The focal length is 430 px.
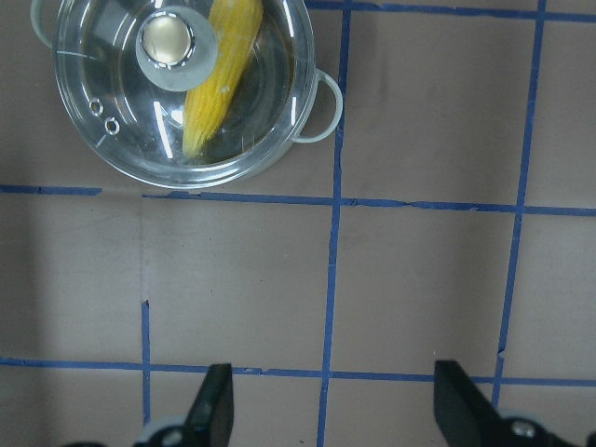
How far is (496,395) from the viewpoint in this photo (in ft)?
1.948

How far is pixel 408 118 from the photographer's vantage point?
53.6cm

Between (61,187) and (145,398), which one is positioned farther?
(145,398)

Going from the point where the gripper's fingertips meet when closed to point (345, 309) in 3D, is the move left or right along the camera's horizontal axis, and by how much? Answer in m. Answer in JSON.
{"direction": "right", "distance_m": 0.046}

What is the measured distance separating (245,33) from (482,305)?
448mm

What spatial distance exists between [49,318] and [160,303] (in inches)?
5.97

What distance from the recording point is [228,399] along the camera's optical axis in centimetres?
14.2

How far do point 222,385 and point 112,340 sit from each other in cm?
51.6

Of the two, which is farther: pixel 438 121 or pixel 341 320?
pixel 341 320

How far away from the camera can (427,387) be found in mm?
591

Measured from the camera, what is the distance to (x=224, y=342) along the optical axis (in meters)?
0.581

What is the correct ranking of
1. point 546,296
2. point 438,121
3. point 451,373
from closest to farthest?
point 451,373, point 438,121, point 546,296

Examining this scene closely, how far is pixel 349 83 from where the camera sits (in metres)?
0.529

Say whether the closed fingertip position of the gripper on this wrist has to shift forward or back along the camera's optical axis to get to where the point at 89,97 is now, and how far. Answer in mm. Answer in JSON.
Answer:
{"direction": "forward", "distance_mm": 254}

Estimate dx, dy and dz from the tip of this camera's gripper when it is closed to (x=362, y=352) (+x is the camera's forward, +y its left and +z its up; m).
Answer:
(0.423, -0.069, -0.119)

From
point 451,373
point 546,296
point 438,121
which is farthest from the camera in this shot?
point 546,296

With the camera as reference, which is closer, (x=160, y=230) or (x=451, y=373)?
(x=451, y=373)

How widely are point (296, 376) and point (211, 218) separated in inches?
9.62

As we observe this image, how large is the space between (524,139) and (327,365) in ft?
1.281

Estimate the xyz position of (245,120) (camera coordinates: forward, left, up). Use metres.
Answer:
(0.487, 0.066, 0.113)

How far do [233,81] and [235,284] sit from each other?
0.851 ft

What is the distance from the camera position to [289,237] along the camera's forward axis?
0.559 metres

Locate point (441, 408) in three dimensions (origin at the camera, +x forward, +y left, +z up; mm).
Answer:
(141, -45, -62)

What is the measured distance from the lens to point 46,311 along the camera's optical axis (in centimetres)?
57.4

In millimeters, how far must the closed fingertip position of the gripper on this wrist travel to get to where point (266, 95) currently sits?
387

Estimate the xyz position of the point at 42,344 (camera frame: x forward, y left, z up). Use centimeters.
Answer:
(58.1, 35.4, -16.7)

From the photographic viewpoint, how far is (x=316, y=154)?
1.781 ft
